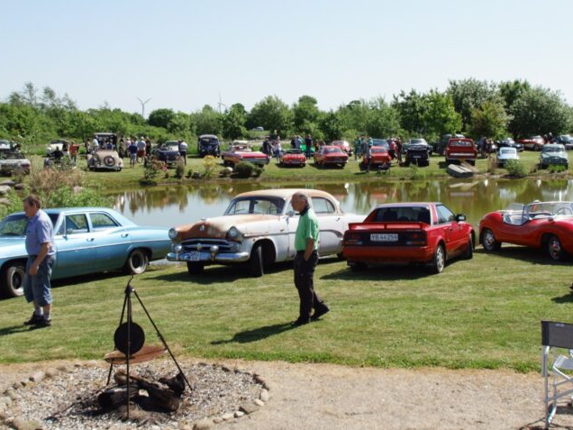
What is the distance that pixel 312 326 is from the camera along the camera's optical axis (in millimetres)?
9312

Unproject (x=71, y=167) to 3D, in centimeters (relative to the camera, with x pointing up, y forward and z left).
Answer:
(163, 2460, 734)

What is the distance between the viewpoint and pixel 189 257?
13.7 metres

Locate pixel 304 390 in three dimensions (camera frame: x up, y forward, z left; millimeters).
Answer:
(-1698, 6953, -170)

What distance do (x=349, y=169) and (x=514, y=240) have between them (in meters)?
34.0

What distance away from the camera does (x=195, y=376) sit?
24.4ft

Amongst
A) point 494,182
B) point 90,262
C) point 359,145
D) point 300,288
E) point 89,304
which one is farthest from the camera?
point 359,145

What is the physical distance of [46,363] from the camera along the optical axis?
8.20 meters

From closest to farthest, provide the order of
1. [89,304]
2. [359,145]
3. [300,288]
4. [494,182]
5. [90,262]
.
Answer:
[300,288]
[89,304]
[90,262]
[494,182]
[359,145]

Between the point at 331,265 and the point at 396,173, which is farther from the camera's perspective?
the point at 396,173

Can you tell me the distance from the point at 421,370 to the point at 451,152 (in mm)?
45202

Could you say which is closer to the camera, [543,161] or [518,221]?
[518,221]

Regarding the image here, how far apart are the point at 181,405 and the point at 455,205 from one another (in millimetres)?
25244

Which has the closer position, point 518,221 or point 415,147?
point 518,221

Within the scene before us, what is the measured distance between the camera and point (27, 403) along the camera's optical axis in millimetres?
6910

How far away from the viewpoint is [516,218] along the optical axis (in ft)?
52.8

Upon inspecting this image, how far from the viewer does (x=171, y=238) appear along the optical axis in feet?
46.3

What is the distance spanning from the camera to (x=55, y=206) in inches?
752

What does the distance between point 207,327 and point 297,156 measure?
40.7 metres

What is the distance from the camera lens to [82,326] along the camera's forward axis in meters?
9.91

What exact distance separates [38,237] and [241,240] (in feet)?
14.8

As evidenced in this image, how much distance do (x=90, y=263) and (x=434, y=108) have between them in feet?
201

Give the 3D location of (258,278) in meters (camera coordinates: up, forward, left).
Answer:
(-1.19, 13.58, 0.54)
